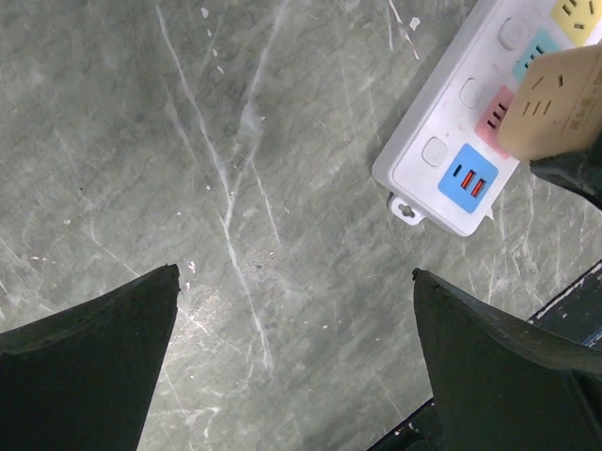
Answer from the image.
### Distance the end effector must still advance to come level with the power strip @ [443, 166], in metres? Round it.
0.11 m

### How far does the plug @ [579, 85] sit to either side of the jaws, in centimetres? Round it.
right: 13 cm

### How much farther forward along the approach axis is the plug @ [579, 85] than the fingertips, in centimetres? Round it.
9 cm

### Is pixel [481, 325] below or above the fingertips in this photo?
below

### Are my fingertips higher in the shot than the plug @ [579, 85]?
no

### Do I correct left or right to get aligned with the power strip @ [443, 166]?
right

